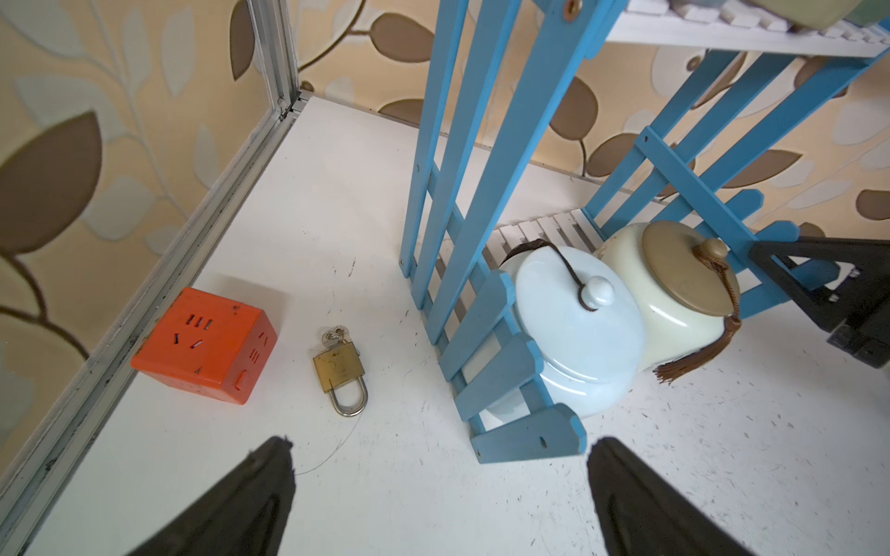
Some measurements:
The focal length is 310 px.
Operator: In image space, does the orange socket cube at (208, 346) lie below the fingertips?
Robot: no
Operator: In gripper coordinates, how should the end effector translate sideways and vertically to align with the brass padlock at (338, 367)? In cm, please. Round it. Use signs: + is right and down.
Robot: (-9, 10)
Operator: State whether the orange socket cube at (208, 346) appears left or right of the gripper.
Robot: left
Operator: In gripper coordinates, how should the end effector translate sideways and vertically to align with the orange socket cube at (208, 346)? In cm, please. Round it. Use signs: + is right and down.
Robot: (-16, 5)
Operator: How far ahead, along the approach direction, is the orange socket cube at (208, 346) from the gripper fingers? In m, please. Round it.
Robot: 0.11
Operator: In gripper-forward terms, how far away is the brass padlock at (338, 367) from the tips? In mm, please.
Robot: 148
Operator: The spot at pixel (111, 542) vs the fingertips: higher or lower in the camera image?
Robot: lower
